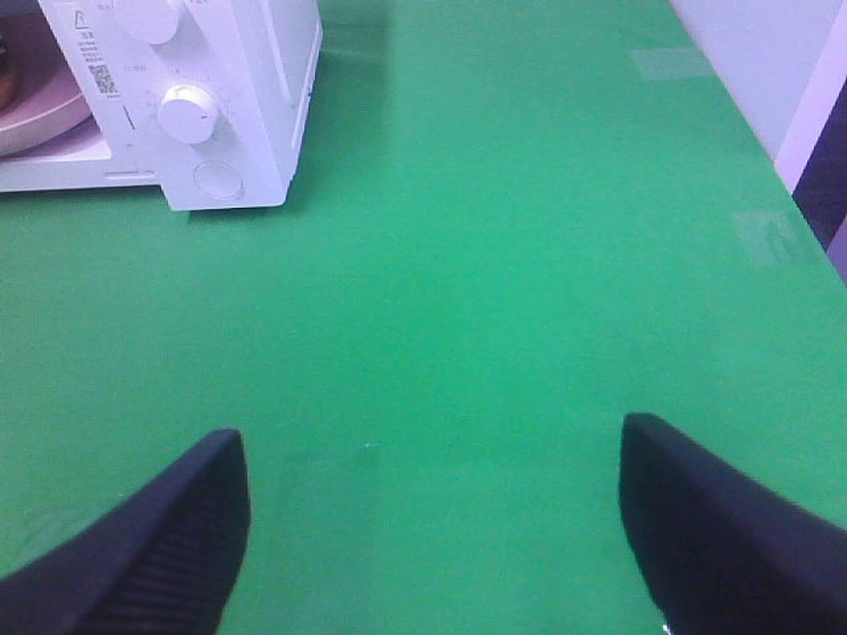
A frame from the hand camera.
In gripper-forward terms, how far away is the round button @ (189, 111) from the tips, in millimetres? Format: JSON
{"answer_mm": 355}
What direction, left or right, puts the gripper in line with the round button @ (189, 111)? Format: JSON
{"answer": "left"}
